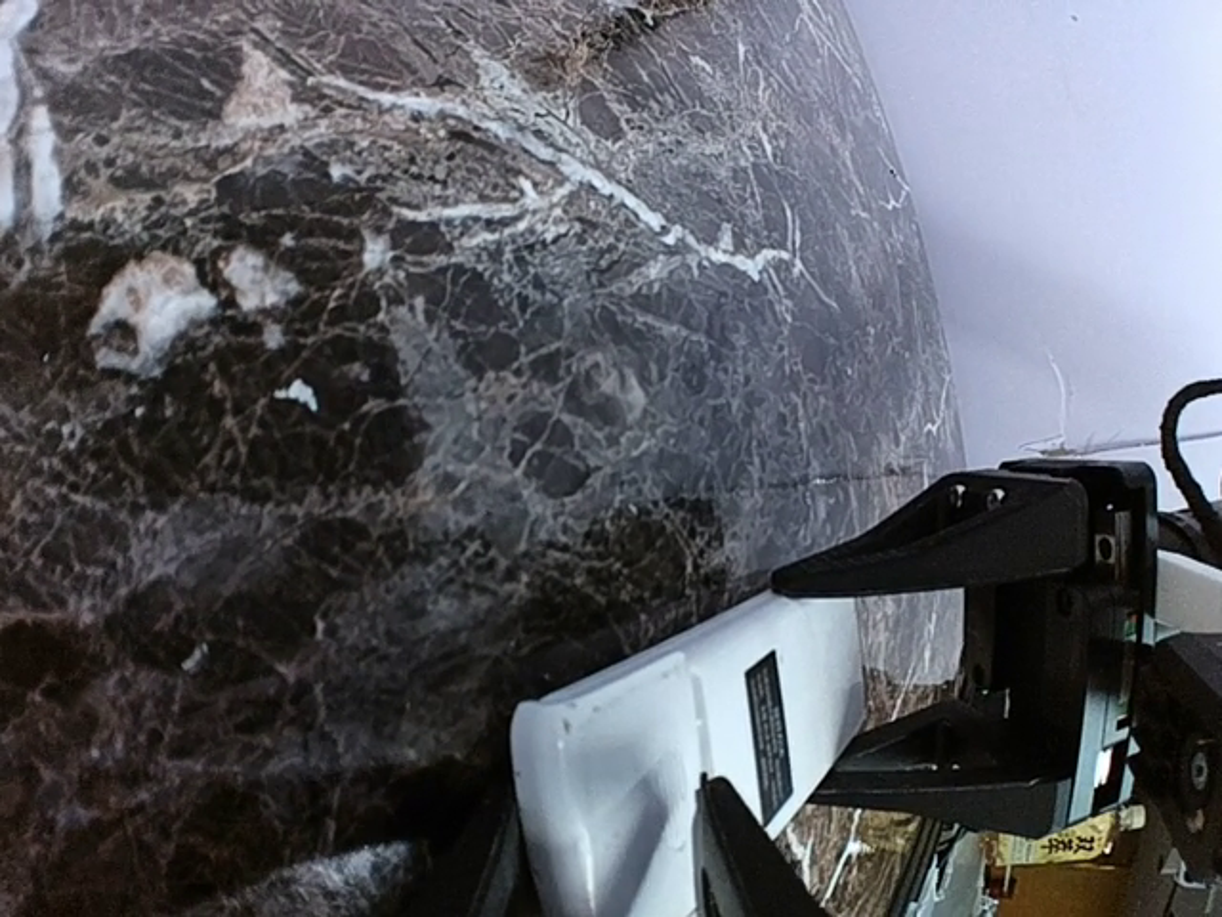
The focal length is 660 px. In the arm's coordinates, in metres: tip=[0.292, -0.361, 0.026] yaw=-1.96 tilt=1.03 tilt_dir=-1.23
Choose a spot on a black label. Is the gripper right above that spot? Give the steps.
Black label: at (774, 768)
Spot straight below the gripper: (610, 808)
Error right in the image ≈ 0.051 m
Error up in the image ≈ -0.006 m, after correcting for the viewing angle (in raw pixels, the point is above the landing spot)
Image right, in the arm's axes = (cos(yaw), sin(yaw)) = (cos(-1.96), sin(-1.96)) = (-0.379, -0.925)
Image up, in the arm's axes = (-sin(yaw), cos(yaw)) = (0.925, -0.379)
Move = error right × image right + error up × image up = 0.051 × (-0.379, -0.925) + (-0.006) × (0.925, -0.379) = (-0.025, -0.045) m
Target = tip + move = (0.292, -0.361) + (-0.025, -0.045) = (0.267, -0.406) m
Length of the move = √((-0.025)² + (-0.045)²) = 0.051 m
Lined up (within 0.02 m)? 0.051 ≥ 0.02, so no
